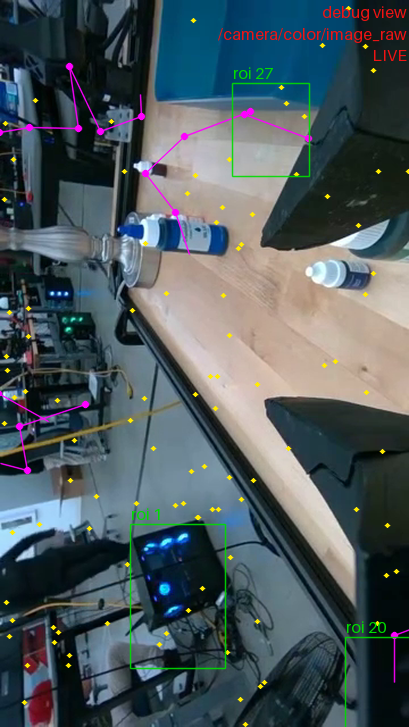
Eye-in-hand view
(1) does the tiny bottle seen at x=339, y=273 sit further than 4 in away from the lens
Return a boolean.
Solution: True
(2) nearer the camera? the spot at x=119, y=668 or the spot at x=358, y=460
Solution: The spot at x=358, y=460.
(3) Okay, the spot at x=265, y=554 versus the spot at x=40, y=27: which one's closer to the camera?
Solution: The spot at x=40, y=27.
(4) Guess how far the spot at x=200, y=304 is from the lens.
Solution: 18.3 in.
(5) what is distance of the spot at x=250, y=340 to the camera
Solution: 14.7 in.
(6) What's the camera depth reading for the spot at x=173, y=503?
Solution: 91.7 in.
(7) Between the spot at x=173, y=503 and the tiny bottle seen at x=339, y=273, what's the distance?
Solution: 91.6 in.
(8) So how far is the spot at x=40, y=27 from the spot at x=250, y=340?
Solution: 21.4 in.
